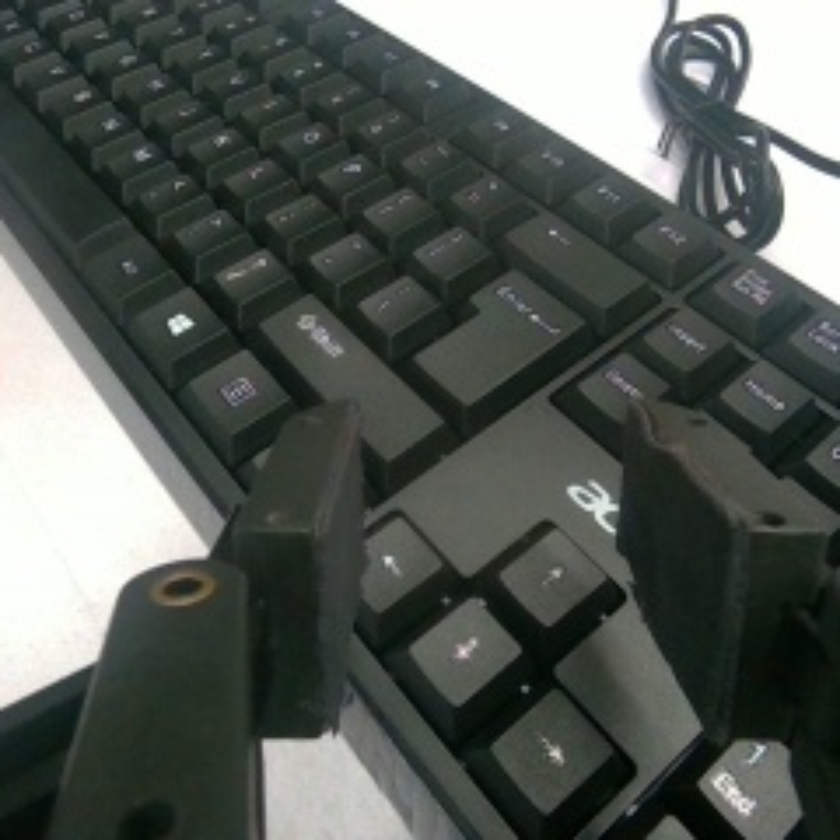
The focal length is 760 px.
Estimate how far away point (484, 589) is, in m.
0.13
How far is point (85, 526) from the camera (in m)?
0.15
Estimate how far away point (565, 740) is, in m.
0.11
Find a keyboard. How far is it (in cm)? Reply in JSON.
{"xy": [309, 229], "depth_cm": 17.6}
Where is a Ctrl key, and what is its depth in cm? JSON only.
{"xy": [232, 400], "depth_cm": 14.8}
